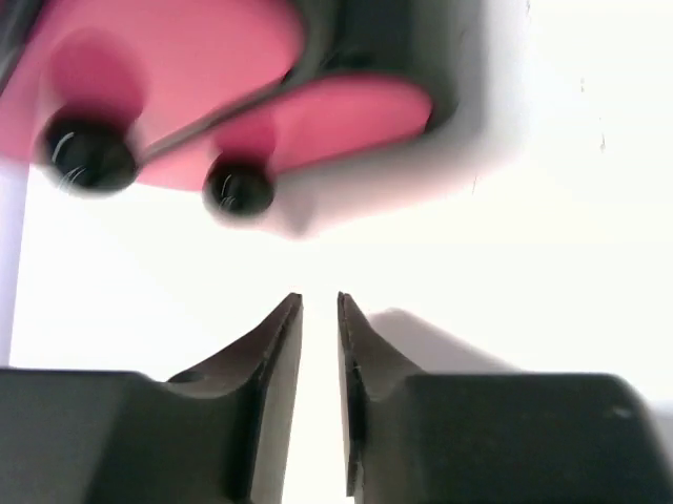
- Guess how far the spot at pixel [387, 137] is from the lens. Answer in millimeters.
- 156 millimetres, roughly.
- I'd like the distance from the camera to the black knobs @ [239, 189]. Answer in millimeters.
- It's roughly 178 millimetres from the lens.
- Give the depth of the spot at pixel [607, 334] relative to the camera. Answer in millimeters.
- About 116 millimetres.
